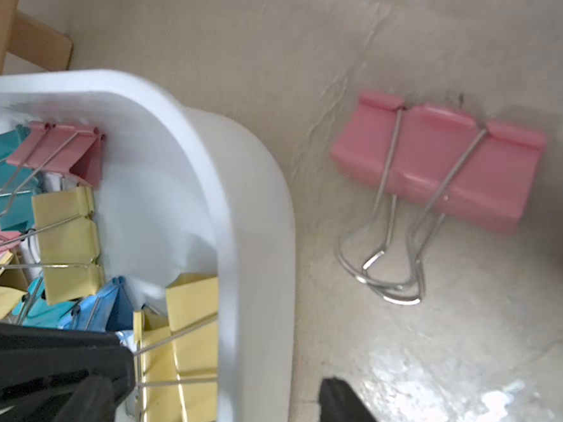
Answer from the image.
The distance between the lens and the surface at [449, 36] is 13.6 centimetres.
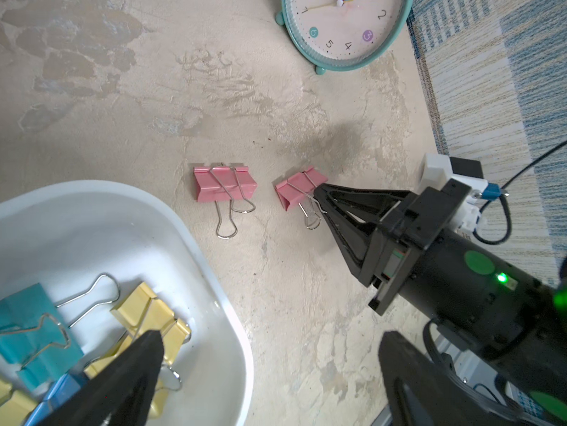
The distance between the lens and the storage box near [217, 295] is 14.0 centimetres.
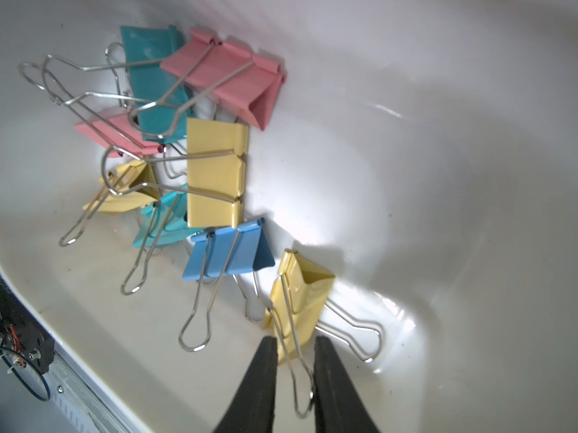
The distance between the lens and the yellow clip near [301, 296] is 11.8 centimetres.
